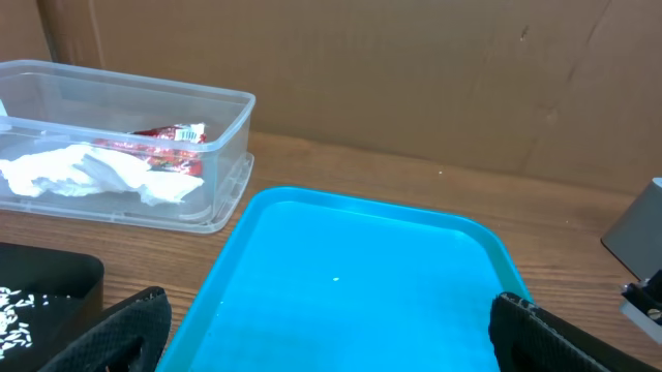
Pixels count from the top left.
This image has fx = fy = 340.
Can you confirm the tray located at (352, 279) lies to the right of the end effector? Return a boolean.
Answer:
True
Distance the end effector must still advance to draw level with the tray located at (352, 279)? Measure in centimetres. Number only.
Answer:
18.6
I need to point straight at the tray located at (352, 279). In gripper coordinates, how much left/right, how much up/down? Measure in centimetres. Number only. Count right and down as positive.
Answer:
[2.0, 15.5]
